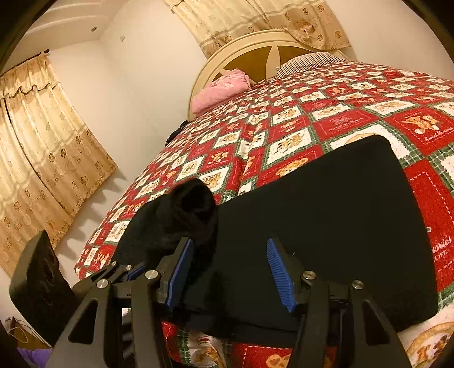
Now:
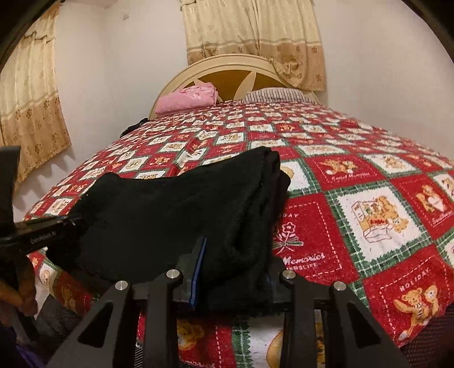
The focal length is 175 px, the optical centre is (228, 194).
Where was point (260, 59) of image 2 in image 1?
[275, 31]
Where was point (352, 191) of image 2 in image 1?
[449, 152]
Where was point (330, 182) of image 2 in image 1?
[425, 143]
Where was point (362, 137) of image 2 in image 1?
[412, 85]
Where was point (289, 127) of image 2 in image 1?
[339, 89]
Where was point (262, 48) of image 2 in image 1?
[272, 20]
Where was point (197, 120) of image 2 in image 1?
[240, 107]
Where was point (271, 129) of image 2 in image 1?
[323, 96]
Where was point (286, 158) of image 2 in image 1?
[365, 122]
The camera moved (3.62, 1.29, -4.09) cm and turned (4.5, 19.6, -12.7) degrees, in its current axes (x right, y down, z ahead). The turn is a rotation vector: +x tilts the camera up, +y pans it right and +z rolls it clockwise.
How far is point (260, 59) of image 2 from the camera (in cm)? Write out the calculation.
Match in image 1: (275, 31)
Lens distortion: too large to triangulate
Depth by eye ≈ 139.1 cm
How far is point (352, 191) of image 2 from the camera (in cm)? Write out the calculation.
Match in image 1: (449, 152)
Lens distortion: too large to triangulate
Depth by eye ≈ 14.9 cm
